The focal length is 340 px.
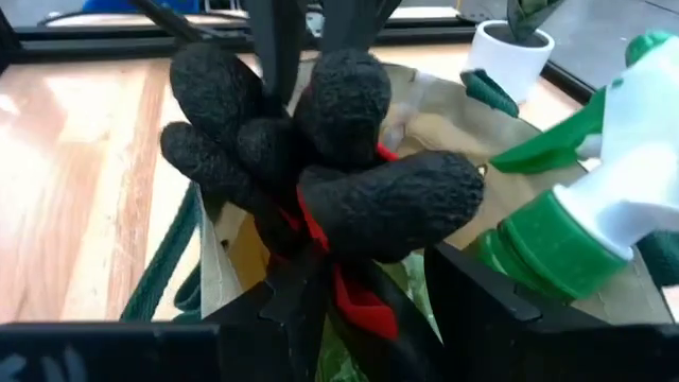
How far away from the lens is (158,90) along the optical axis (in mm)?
417

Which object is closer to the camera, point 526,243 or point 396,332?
point 396,332

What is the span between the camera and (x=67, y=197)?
288mm

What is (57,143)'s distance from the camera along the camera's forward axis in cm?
33.6

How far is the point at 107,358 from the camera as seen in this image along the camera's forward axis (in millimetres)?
36

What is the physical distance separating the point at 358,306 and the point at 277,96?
71 millimetres

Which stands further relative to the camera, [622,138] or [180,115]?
[180,115]

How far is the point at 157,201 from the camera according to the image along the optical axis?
0.960ft

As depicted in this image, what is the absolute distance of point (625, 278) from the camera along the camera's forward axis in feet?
0.40

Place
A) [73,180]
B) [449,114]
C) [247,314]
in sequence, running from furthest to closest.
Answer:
[73,180] > [449,114] > [247,314]

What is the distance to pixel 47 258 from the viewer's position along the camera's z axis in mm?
247

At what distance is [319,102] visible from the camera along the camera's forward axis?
83 mm

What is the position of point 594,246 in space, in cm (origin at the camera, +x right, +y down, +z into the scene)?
(7.8, 1.6, 10.5)

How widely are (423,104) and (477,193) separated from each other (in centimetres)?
12.6

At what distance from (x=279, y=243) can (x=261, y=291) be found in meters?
0.04

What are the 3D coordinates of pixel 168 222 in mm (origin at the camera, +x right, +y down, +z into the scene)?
(-141, 23, 278)

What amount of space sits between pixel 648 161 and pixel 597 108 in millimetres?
29
